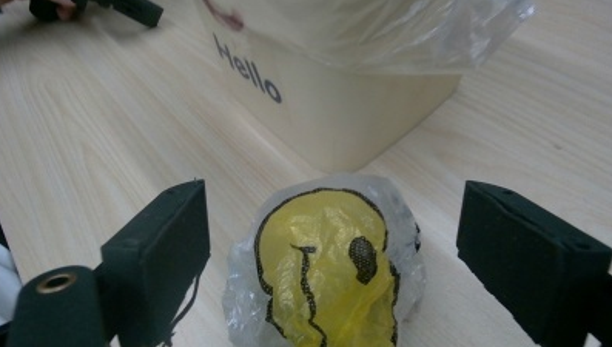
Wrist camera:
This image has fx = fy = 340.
**Give me the depth of point (76, 208). [mm] Roughly is fine. Tell me briefly.**
The distance between the lens and point (76, 208) is 220 mm.

**Depth of point (151, 242) from the viewer? [mm] Roughly is fine. Tell me briefly.**
The scene depth at point (151, 242) is 66 mm.

**How much distance lies between point (53, 144) and point (534, 230), point to point? [mm] Roughly is fine. Answer in a sentence.**
Measured in 3D, the distance from point (53, 144) to point (534, 230) is 307 mm.

